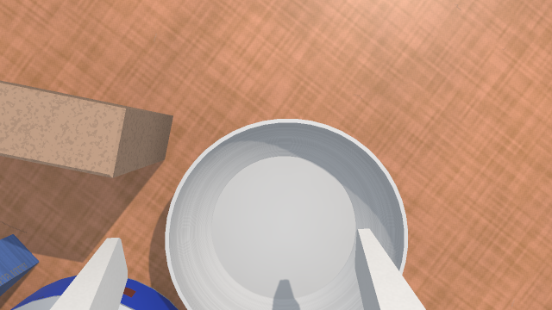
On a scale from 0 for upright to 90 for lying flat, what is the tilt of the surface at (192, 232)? 36°
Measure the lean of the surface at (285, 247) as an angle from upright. 90°
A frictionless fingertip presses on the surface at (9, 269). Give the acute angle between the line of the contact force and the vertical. 90°
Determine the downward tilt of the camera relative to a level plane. 86°
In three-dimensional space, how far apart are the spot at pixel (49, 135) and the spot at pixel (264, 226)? 3.8 inches
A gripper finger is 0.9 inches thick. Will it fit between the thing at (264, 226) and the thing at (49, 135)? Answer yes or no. No
